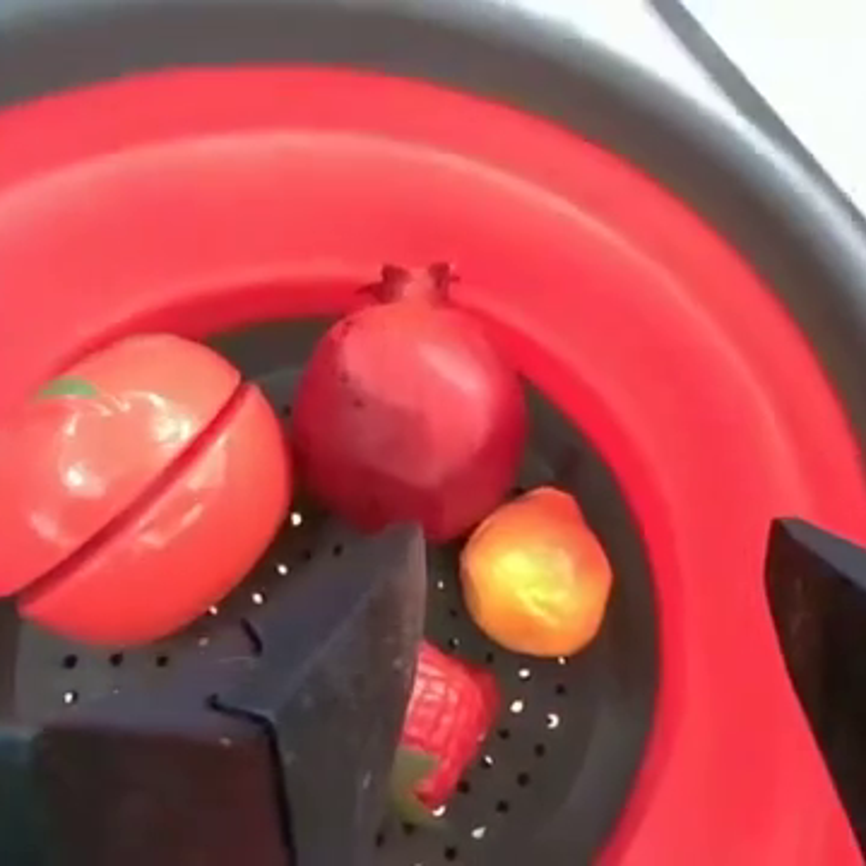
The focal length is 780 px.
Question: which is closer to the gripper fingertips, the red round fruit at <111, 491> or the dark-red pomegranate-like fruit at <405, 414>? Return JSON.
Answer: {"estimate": "dark-red pomegranate-like fruit"}

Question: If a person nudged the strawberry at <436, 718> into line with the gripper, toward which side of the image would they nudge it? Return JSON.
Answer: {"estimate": "right"}

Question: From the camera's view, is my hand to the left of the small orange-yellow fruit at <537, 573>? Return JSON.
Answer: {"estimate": false}

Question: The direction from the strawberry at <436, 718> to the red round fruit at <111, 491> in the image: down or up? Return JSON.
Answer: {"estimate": "up"}

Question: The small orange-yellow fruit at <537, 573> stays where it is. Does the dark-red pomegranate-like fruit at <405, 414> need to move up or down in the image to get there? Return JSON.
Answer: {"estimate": "down"}

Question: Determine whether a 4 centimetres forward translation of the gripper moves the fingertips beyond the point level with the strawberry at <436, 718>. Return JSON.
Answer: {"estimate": true}

